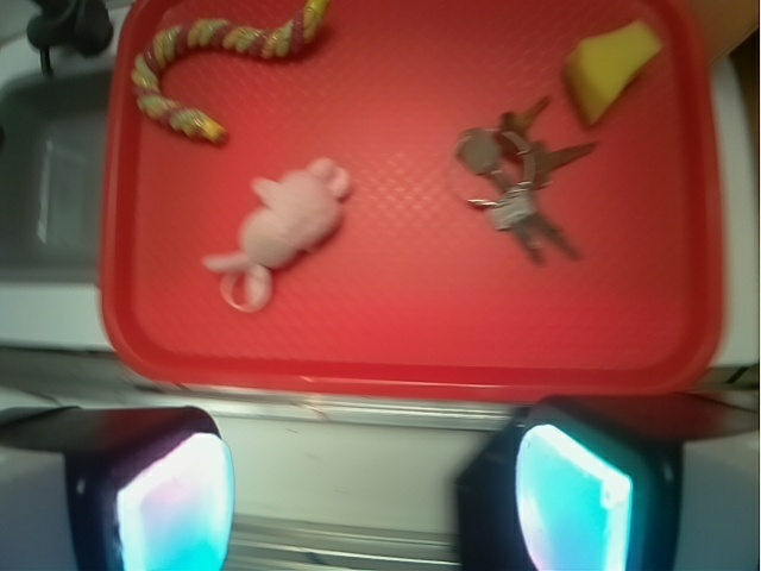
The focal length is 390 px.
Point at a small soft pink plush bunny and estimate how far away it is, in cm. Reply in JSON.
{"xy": [300, 214], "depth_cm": 23.6}
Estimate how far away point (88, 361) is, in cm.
29.1
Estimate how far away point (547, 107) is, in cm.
25.3
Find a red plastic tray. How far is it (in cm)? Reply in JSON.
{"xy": [421, 303], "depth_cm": 25.9}
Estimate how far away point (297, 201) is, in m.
0.235
